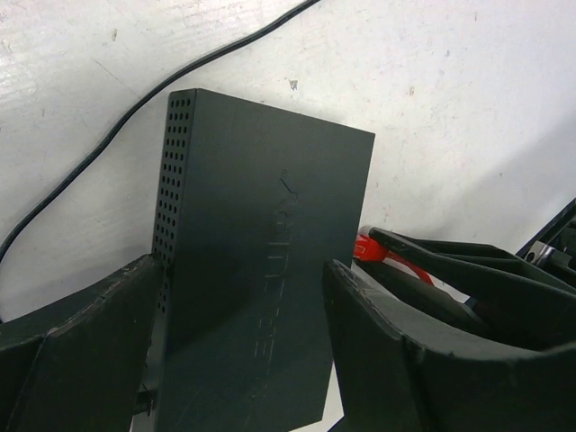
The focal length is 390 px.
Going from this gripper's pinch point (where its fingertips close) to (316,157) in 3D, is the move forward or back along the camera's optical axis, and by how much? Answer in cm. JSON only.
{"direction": "forward", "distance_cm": 3.0}

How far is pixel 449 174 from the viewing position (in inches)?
11.59

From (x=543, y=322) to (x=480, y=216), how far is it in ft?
0.580

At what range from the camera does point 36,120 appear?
0.416 feet

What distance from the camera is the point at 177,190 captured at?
0.470 ft

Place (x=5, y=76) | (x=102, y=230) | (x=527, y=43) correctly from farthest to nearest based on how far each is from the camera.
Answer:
1. (x=527, y=43)
2. (x=102, y=230)
3. (x=5, y=76)

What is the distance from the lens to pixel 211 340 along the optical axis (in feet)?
0.528

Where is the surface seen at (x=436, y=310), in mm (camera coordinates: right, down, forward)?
(76, 49, 208)

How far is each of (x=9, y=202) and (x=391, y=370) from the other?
0.430 feet

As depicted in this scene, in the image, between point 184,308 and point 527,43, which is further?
point 527,43

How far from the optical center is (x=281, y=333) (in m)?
0.186

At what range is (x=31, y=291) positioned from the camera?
0.135 meters

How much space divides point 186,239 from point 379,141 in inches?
5.63

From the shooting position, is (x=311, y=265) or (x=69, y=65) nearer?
(x=69, y=65)

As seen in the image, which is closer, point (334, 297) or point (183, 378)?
point (334, 297)

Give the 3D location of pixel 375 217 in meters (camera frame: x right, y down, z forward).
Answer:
(0.055, 0.001, 0.251)

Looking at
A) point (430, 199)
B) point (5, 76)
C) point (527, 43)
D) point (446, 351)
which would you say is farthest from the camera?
point (527, 43)

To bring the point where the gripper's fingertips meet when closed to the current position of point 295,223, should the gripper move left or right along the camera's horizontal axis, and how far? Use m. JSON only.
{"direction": "right", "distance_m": 0.022}

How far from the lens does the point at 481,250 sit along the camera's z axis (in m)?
0.238

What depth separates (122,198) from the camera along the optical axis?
15.0cm

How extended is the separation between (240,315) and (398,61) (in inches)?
6.81

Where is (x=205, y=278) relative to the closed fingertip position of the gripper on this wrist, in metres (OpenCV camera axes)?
(-0.015, 0.006, 0.005)

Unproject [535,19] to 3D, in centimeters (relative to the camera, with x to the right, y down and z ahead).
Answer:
(19.5, -15.6, 32.6)

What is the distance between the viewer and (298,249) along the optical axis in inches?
7.15

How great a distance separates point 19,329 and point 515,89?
0.371 m

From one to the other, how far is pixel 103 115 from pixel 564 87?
417 millimetres

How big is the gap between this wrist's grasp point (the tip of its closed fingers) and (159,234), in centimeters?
3.6
